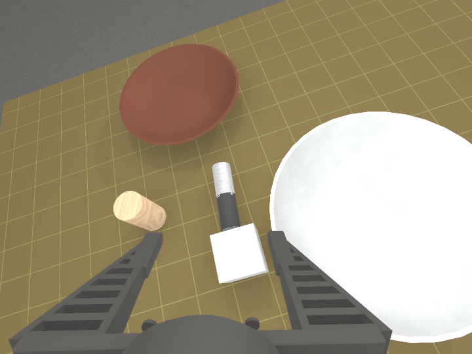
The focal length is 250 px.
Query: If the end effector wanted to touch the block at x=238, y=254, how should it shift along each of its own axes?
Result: 0.016m right, 0.027m down and 0.019m forward.
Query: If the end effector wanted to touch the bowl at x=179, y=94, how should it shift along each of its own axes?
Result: 0.051m left, 0.087m up and 0.179m forward.
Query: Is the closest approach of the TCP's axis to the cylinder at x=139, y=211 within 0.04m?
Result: No
